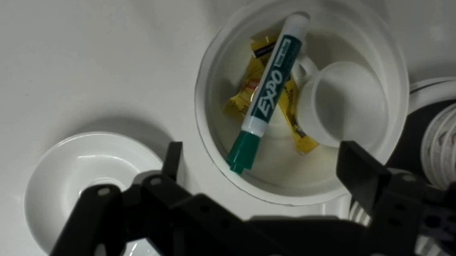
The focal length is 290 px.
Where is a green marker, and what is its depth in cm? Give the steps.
Pixel: (271, 88)
Opposite edges: (234, 172), (303, 12)
Size in pixels = sqrt((303 - 234)^2 + (172 - 12)^2) = 174 px
True size ≈ 11.7 cm
Distance from the camera = focal length * true size / size in pixels = 290 * 11.7 / 174 = 19.5 cm
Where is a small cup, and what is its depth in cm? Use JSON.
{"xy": [361, 104], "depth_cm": 20.3}
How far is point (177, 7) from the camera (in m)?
0.23
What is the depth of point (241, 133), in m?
0.19
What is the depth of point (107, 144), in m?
0.23
